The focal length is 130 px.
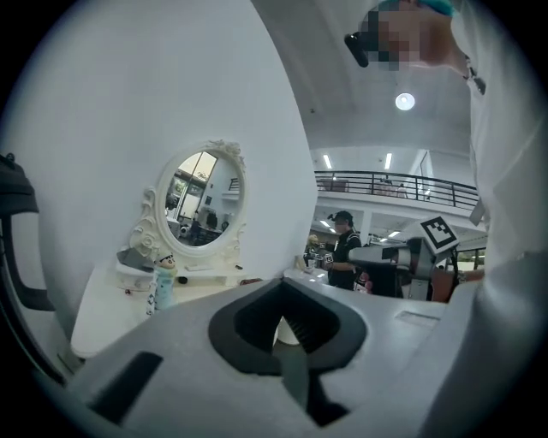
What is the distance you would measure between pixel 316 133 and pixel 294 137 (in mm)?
4515

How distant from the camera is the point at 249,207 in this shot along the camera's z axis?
1.005m

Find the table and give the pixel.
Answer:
(112,316)

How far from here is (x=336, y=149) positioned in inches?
187.97

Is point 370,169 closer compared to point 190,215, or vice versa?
point 190,215

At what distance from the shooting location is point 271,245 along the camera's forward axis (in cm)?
129.6

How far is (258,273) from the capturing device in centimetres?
116.4

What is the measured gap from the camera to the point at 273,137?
111.2cm

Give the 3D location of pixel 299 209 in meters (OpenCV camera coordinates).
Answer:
(0.309, -0.119, 1.747)

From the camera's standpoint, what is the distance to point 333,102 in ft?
11.719

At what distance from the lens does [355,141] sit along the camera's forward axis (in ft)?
13.755

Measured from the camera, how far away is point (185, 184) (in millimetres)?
616

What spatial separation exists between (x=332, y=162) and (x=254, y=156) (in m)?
5.283

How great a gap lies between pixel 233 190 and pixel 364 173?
457.7 centimetres

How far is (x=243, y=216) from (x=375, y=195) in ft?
13.253

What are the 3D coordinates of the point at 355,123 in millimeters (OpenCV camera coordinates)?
(2952, -3530, 3758)

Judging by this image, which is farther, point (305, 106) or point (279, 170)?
point (305, 106)

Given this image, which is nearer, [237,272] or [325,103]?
[237,272]
